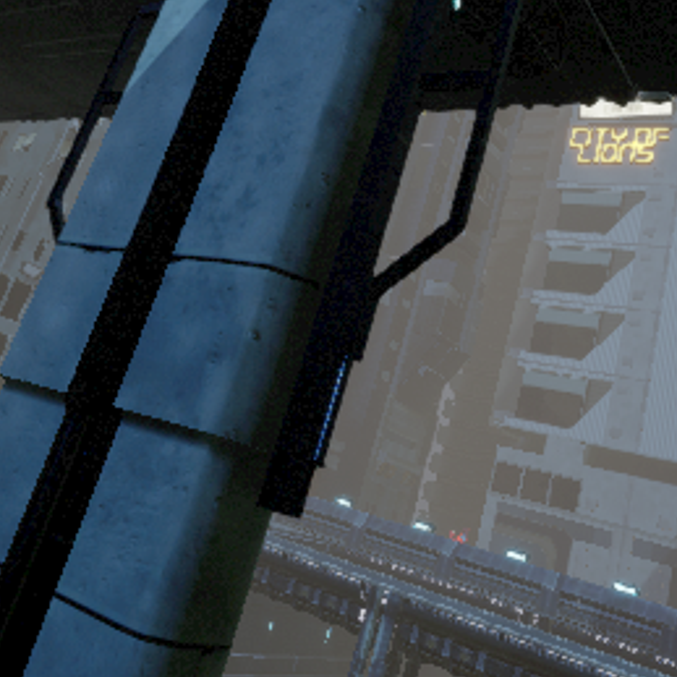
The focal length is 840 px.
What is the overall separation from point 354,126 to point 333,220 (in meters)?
0.58

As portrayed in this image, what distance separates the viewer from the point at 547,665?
2934 centimetres

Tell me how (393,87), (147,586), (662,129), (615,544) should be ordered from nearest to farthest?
1. (147,586)
2. (393,87)
3. (615,544)
4. (662,129)

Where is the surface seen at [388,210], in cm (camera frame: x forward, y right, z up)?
(474, 29, 76)

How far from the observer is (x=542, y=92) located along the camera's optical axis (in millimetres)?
10659

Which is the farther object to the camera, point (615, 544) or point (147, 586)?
point (615, 544)

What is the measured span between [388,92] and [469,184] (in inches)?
35.6

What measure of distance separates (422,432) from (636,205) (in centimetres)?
2934

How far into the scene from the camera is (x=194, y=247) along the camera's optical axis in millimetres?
4914

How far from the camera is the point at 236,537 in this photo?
4.55 meters

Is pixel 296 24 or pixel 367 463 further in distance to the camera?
pixel 367 463

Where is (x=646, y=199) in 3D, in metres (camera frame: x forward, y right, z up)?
(74.43, 28.50, 12.97)

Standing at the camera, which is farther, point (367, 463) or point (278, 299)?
point (367, 463)

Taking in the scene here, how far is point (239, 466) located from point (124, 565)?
0.72m

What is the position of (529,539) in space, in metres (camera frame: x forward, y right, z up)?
(72.51, 15.88, -15.64)

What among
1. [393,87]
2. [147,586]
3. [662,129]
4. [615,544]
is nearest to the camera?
[147,586]

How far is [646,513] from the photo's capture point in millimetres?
67745

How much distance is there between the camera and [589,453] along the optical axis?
72858mm

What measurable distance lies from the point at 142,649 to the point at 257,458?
3.19 feet

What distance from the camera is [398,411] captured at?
7863 cm

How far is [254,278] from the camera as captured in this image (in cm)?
457

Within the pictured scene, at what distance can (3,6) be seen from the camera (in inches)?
512

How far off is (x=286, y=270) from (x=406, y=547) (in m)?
46.8
